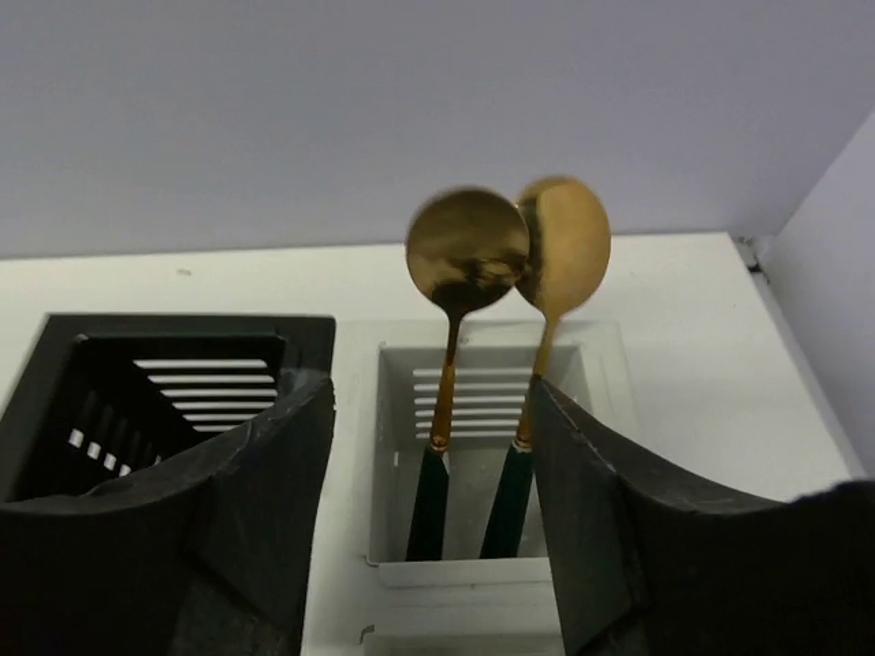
fingertip plane to the black container near x=178, y=328	4.1cm
gripper tip distance to the white container near x=602, y=358	7.6cm
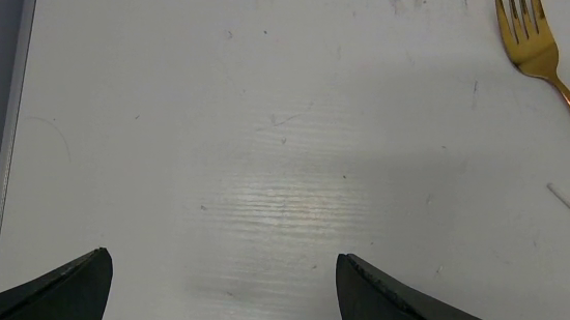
fingertip plane to the fork near x=528, y=23	14.0cm
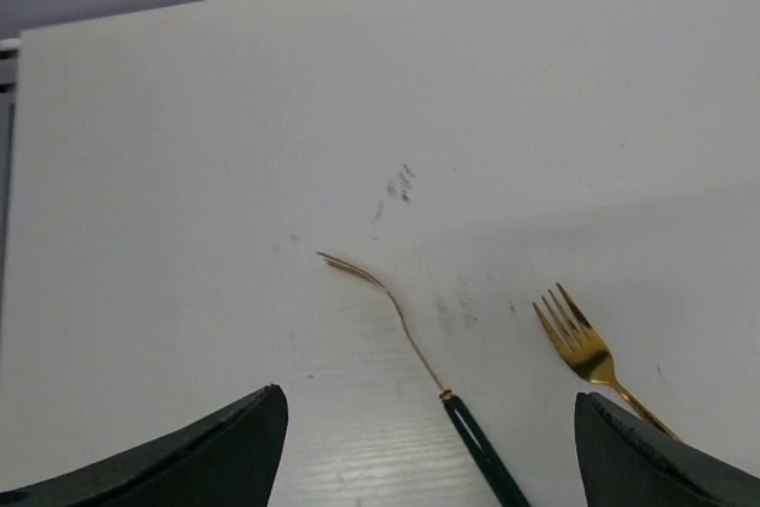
fingertip plane to the dark-handled gold fork near x=485, y=459	5.0cm
